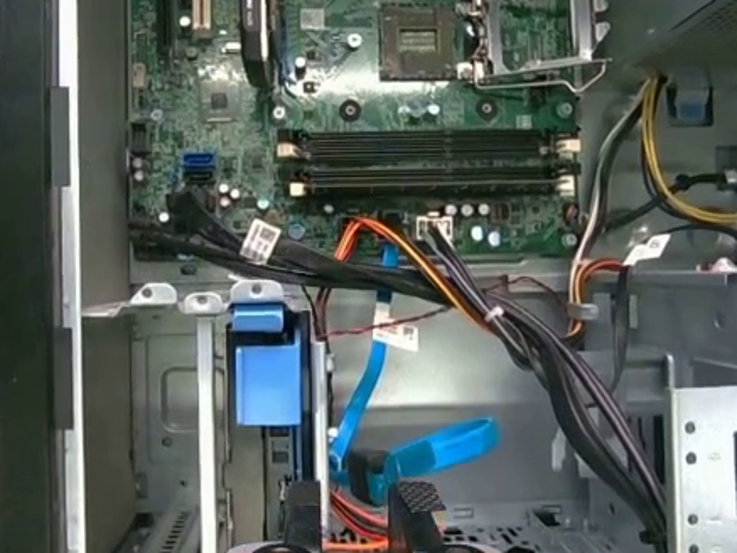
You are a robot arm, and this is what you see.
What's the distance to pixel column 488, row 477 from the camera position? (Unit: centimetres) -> about 39 cm
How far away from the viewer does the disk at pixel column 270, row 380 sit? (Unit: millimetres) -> about 220 mm
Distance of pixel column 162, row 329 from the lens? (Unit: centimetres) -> about 37 cm
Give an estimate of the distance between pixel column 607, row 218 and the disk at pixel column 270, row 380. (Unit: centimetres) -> about 25 cm
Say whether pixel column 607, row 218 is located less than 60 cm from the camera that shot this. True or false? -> true
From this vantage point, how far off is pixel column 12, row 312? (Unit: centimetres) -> about 20 cm
